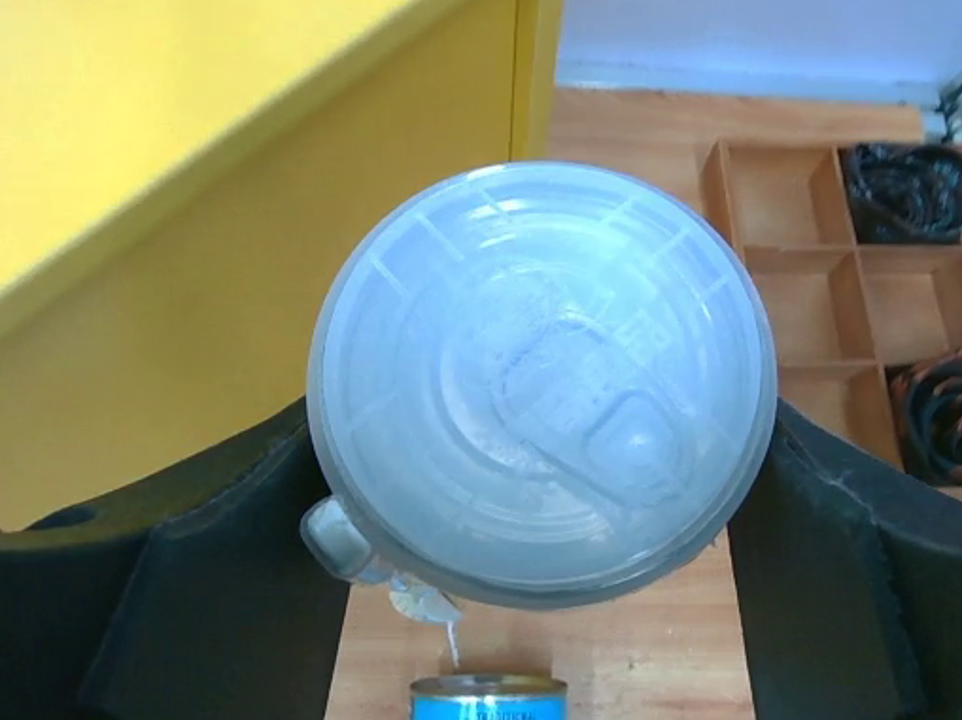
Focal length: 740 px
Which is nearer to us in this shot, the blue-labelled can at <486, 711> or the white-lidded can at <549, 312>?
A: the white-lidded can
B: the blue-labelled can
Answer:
A
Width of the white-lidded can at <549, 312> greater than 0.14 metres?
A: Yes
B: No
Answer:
B
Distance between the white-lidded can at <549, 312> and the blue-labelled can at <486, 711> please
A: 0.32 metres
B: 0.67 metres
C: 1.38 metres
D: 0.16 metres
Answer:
A
